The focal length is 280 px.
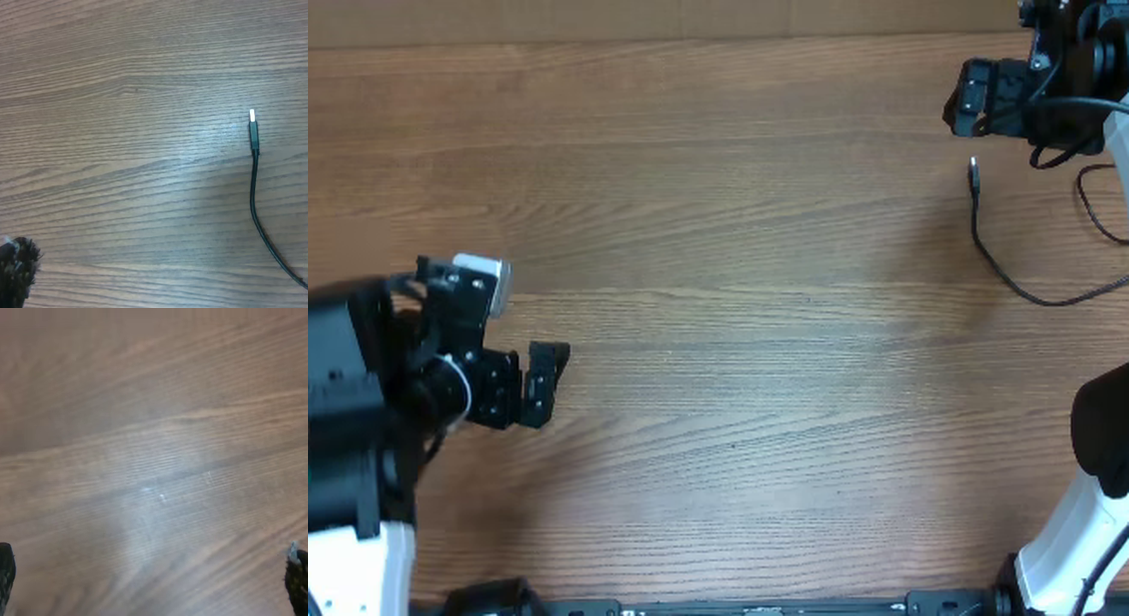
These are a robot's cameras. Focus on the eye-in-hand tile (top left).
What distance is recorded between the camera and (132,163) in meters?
0.33

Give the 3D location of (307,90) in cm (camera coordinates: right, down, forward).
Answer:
(16.1, -6.6, 27.7)

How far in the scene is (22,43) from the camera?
1.216 feet

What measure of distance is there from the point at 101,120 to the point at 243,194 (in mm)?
186

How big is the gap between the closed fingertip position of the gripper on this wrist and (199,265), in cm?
23.4

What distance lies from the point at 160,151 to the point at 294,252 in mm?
180

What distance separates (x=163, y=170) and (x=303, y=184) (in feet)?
0.49

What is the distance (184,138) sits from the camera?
31.2cm

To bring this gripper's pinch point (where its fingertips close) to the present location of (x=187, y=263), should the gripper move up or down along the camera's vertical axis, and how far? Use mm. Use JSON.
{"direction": "down", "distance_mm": 88}

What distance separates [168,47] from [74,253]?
0.27 meters

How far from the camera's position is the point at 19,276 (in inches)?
3.37

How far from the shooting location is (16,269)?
0.276 feet

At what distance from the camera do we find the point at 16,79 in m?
0.37

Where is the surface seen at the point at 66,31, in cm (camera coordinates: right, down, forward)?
(-10.8, -15.3, 35.3)

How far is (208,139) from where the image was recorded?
1.000 ft

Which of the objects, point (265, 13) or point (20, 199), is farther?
point (20, 199)

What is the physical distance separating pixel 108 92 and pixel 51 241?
0.649 ft

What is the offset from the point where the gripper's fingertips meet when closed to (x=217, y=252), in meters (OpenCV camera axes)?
(0.062, 0.075, 0.207)

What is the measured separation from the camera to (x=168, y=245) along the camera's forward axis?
1.037 feet

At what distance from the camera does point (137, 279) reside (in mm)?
326

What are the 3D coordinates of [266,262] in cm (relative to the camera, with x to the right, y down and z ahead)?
(12.0, 11.6, 28.7)

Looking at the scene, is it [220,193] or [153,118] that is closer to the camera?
[220,193]

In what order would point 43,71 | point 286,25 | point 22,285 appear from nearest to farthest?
point 22,285 < point 286,25 < point 43,71

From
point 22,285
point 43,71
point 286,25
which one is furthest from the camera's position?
point 43,71

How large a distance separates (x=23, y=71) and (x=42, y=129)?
8.1 cm

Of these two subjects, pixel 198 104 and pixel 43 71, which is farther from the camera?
pixel 43 71

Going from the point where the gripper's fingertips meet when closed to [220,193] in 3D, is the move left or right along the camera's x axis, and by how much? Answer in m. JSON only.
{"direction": "right", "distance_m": 0.065}
